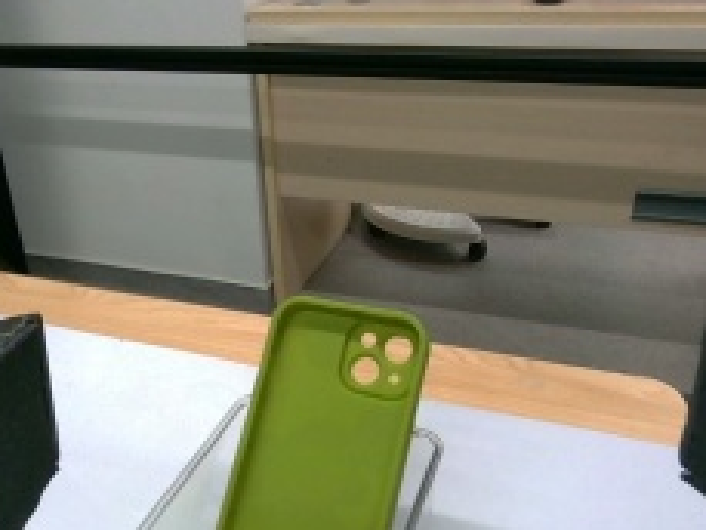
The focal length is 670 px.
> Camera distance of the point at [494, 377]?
Depth: 0.488 m.
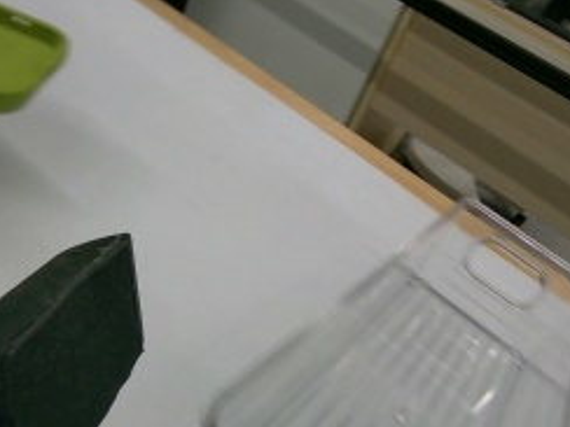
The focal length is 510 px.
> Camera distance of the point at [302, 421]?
Depth: 0.230 m.
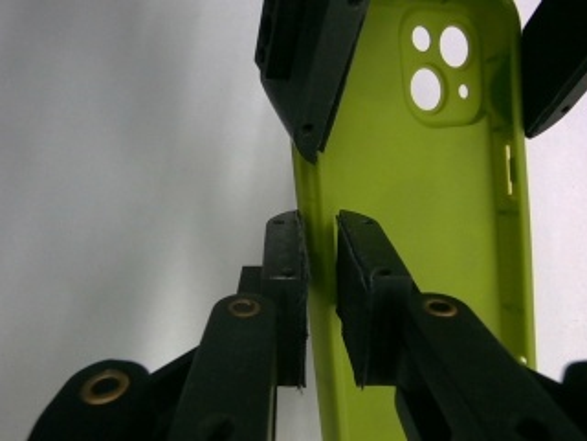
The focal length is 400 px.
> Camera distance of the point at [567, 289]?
Depth: 0.325 m.
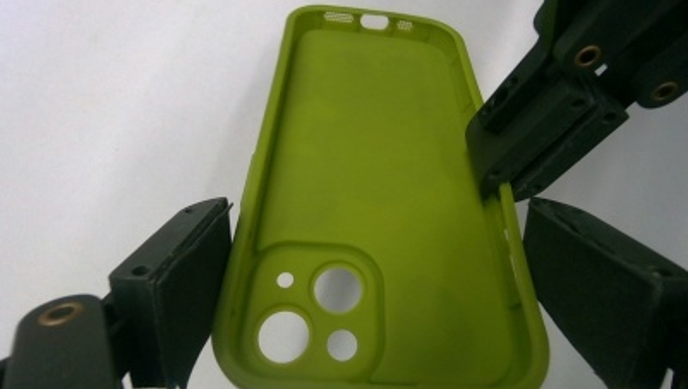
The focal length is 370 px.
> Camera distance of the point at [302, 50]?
Depth: 0.159 m.
